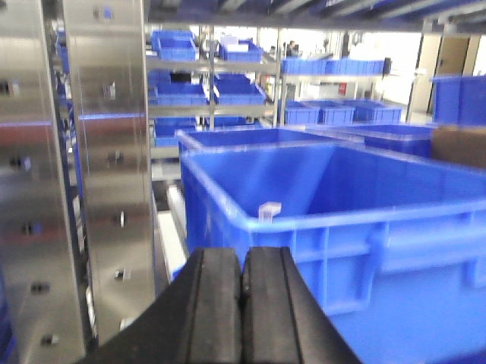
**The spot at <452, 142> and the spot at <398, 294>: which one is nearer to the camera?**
spot at <398, 294>

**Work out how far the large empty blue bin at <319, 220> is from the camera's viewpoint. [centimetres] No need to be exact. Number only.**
29

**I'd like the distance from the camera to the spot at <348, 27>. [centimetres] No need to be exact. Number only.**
114

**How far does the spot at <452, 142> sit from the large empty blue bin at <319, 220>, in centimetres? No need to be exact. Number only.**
64

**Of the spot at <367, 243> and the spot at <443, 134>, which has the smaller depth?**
spot at <367, 243>

